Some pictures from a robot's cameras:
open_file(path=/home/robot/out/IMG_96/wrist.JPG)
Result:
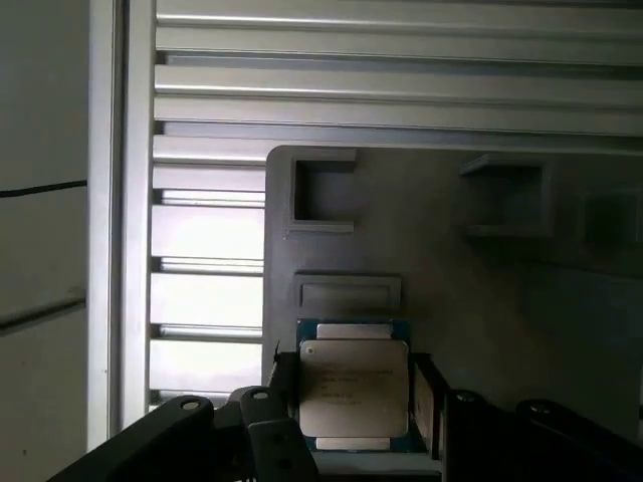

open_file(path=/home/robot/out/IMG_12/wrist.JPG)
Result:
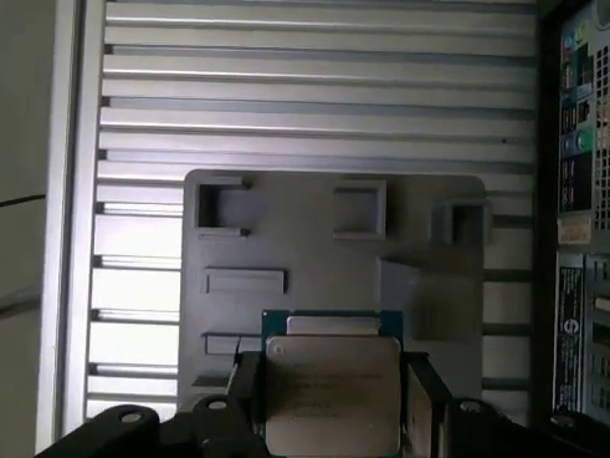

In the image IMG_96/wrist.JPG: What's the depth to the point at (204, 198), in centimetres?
23.1
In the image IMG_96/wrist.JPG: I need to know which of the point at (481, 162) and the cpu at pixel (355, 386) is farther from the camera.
point at (481, 162)
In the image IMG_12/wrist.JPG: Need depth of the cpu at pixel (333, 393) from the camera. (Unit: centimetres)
15.6
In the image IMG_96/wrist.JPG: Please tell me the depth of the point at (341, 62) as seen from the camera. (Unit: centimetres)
22.7
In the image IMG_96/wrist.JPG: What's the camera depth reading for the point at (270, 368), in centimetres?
22.4
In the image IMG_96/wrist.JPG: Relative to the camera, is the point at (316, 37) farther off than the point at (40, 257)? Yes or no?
No.
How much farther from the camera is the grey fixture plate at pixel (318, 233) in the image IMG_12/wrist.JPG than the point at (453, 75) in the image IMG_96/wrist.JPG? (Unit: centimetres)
12.9
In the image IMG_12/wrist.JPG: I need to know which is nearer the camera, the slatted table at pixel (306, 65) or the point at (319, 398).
point at (319, 398)
